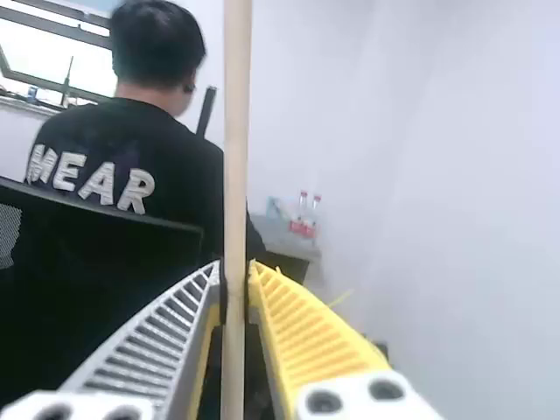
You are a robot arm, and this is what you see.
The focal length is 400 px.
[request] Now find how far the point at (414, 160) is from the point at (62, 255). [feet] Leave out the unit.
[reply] 6.4
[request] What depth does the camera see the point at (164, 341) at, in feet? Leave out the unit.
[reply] 0.3
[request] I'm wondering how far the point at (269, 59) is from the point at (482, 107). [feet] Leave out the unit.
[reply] 4.5
